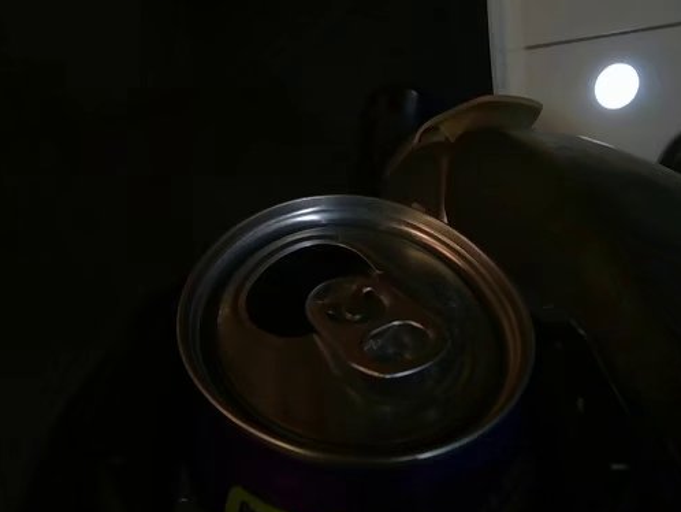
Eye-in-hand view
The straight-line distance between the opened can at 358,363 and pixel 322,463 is 14 millimeters.
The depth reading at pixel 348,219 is 92 millimeters.
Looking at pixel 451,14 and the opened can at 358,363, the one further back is pixel 451,14.
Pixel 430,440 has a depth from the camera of 68 millimeters.
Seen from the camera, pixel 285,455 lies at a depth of 65 millimeters.
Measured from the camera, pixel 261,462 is 66 millimeters away.
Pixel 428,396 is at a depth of 72 millimeters.
